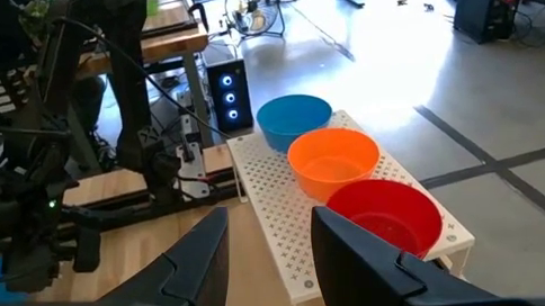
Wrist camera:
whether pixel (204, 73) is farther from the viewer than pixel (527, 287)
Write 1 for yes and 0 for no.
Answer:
1
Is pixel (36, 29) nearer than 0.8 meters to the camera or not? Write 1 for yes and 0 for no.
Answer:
0
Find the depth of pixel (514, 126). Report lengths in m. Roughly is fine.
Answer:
2.2 meters
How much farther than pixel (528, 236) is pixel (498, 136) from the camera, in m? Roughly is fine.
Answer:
0.6 meters
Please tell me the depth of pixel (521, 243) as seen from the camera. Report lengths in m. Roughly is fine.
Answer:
1.6 meters
